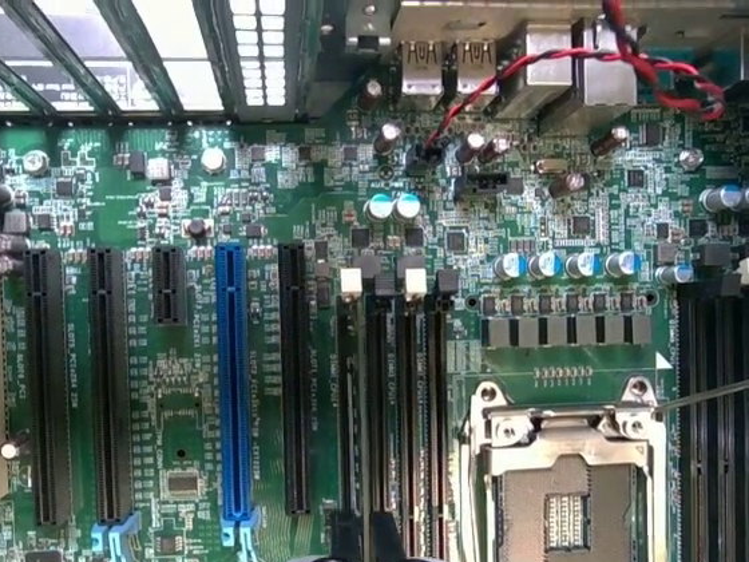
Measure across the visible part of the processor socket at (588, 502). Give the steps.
Physical size ~ 7.7 cm
Endpoints: (461, 506), (667, 501)
Apparent size = sqrt((667 - 461)**2 + (506 - 501)**2) = 206 px
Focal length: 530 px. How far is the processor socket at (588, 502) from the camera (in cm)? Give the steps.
Distance = focal length * physical size / apparent size = 530 * 7.7 / 206 = 19.8 cm
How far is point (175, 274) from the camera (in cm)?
17.1
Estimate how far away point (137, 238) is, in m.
0.18
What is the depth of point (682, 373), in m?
0.19
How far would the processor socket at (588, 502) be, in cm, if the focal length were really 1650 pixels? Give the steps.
Distance = focal length * physical size / apparent size = 1650 * 7.7 / 206 = 61.7 cm
